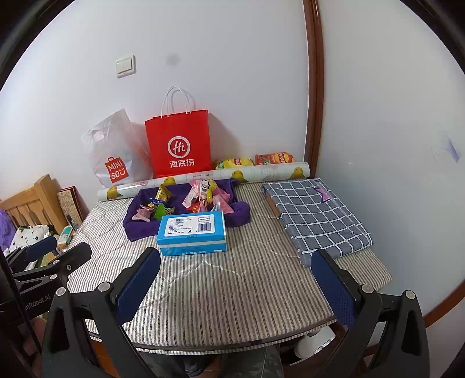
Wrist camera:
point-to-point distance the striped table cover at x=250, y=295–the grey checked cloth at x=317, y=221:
267 millimetres.
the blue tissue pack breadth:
98 millimetres.
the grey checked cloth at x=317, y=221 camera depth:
447 millimetres.
